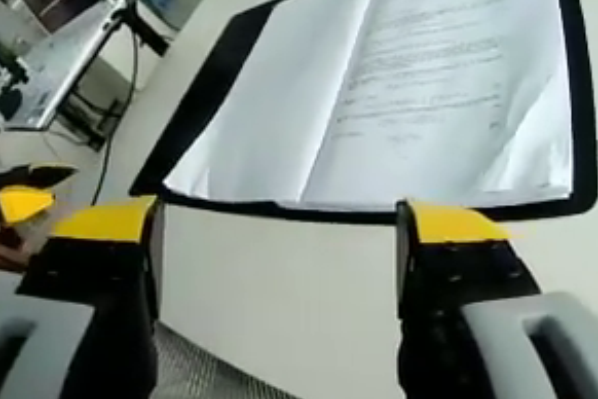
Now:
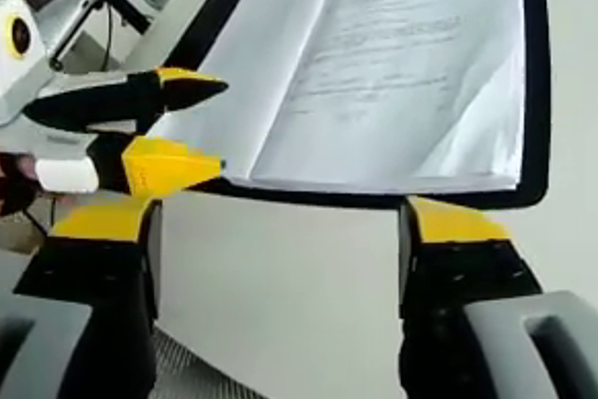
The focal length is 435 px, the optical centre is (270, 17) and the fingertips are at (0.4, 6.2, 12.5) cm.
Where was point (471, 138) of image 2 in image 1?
[527, 153]
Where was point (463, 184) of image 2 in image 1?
[521, 196]
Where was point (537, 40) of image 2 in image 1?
[577, 55]
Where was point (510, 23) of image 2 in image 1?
[553, 40]
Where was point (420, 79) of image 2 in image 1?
[470, 98]
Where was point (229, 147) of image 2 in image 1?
[275, 170]
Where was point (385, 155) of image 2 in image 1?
[442, 173]
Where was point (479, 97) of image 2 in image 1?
[531, 114]
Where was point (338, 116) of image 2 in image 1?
[390, 137]
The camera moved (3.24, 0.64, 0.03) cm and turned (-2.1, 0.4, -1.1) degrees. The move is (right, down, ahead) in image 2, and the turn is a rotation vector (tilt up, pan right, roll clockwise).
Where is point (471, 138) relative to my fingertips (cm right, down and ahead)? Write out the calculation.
Same point in image 1: (527, 153)
Lens distortion: too large to triangulate
Depth by eye ~ 19.9 cm
Right of the camera ~ 10.3 cm
Down from the camera ~ 6.2 cm
Offset = (right, down, depth) - fingertips = (10.3, 6.2, 19.9) - (0.4, 6.2, 12.5) = (9.9, 0.0, 7.4) cm
If I closed now, would that point be between the fingertips? no
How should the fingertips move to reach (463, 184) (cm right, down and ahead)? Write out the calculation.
Same point in image 1: (521, 196)
Lens distortion: too large to triangulate
Depth by eye ~ 19.1 cm
Right of the camera ~ 9.7 cm
Down from the camera ~ 8.3 cm
Offset = (right, down, depth) - fingertips = (9.7, 8.3, 19.1) - (0.4, 6.2, 12.5) = (9.3, 2.1, 6.6) cm
If I closed now, would that point be between the fingertips? no
